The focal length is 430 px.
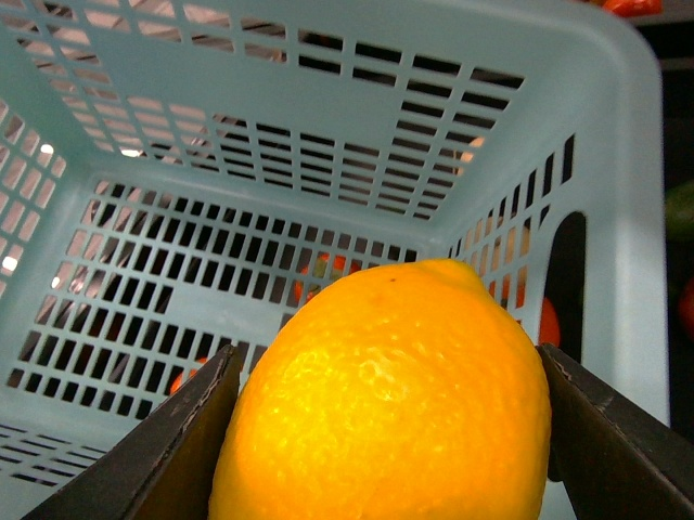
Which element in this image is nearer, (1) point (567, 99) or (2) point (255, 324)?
(1) point (567, 99)

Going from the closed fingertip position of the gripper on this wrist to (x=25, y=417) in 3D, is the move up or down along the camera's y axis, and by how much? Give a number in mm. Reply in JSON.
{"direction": "down", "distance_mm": 85}

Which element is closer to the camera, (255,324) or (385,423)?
(385,423)

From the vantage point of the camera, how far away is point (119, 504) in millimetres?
61

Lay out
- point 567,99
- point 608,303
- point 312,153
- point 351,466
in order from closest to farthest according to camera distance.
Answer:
point 351,466
point 608,303
point 567,99
point 312,153

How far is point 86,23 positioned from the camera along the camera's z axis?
23.5 centimetres

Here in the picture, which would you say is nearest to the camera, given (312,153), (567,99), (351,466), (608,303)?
(351,466)

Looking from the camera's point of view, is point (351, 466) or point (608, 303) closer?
point (351, 466)

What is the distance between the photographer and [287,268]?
0.349m

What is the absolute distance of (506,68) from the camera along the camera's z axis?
0.684 ft

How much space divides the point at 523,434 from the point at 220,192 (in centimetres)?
32.8

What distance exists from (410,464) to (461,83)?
0.204m

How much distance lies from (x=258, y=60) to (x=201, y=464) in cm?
21.9

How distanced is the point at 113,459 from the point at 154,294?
0.955ft

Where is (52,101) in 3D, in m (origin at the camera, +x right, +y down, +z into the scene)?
(-0.207, -0.115, 0.300)

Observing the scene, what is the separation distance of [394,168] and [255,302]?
0.478 feet

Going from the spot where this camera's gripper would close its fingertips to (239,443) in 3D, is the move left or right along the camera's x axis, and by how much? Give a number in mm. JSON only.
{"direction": "left", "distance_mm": 27}

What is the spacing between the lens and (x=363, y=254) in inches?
13.86

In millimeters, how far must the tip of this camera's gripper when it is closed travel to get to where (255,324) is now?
242

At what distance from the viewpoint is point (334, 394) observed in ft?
0.232

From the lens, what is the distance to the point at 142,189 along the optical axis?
35.9 centimetres

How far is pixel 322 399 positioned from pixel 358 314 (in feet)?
0.055

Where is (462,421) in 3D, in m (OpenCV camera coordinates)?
(0.018, 0.025, 0.069)

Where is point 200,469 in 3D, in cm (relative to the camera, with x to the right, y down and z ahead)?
(-2.6, 3.7, 7.7)

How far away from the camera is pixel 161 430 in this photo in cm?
7.2

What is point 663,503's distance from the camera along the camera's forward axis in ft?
0.206

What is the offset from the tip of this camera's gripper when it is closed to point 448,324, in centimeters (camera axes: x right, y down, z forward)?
(1.0, -1.2, -2.3)
